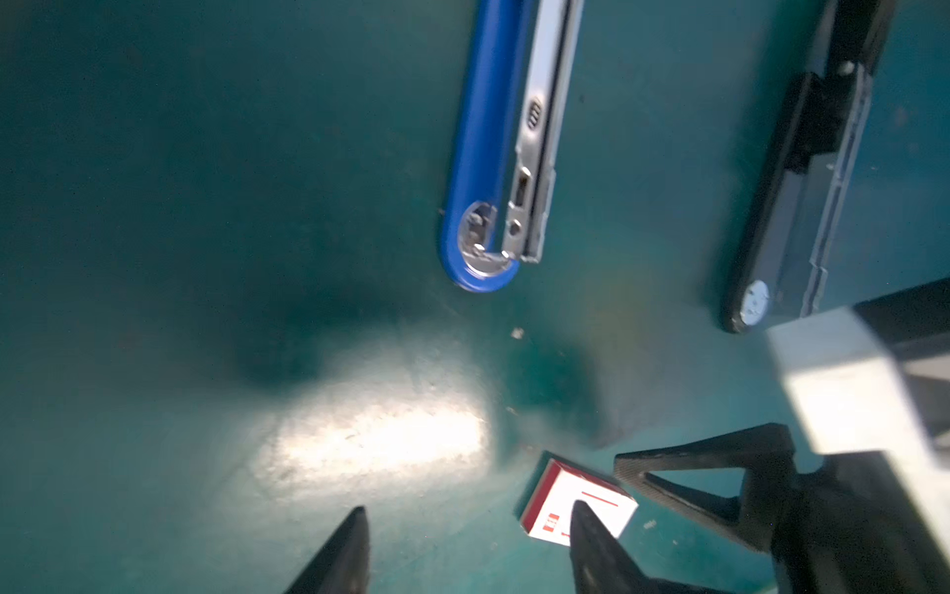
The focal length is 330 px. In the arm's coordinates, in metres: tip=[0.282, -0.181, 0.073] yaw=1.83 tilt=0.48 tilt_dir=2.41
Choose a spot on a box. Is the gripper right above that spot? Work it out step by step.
Box: at (597, 486)
Where the gripper would land: (408, 416)
Gap right in the picture ≈ 0.109 m
Gap up in the picture ≈ -0.060 m
Picture right, in the arm's axes = (cos(yaw), sin(yaw)) = (cos(1.83), sin(1.83)) = (-0.256, 0.967)
Picture up, in the arm's axes = (-sin(yaw), cos(yaw)) = (-0.967, -0.256)
Move = gap right · picture right + gap up · picture up = 0.109 · (-0.256, 0.967) + (-0.060) · (-0.967, -0.256) = (0.030, 0.121) m
Target = tip + move = (0.282, -0.181) + (0.030, 0.121) = (0.312, -0.060) m
Length of the move = √(0.030² + 0.121²) = 0.125 m
Lined up (within 0.02 m)? 0.125 ≥ 0.02, so no
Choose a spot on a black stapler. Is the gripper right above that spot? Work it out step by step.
Black stapler: at (802, 179)
Where the gripper would land: (408, 416)
Gap right in the picture ≈ 0.250 m
Gap up in the picture ≈ 0.109 m
Picture right, in the arm's axes = (cos(yaw), sin(yaw)) = (cos(1.83), sin(1.83)) = (-0.256, 0.967)
Picture up, in the arm's axes = (-sin(yaw), cos(yaw)) = (-0.967, -0.256)
Move = gap right · picture right + gap up · picture up = 0.250 · (-0.256, 0.967) + 0.109 · (-0.967, -0.256) = (-0.169, 0.214) m
Target = tip + move = (0.282, -0.181) + (-0.169, 0.214) = (0.113, 0.033) m
Length of the move = √((-0.169)² + 0.214²) = 0.273 m
Lined up (within 0.02 m)? 0.273 ≥ 0.02, so no
